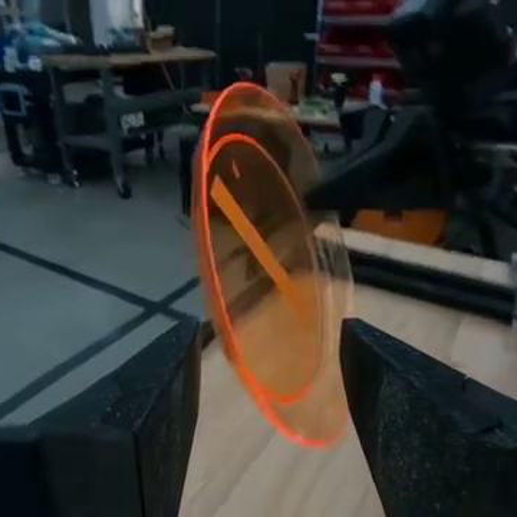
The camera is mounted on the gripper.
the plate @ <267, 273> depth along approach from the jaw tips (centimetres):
10.0
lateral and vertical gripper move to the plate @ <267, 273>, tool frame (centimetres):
0.4 right, then 2.1 down
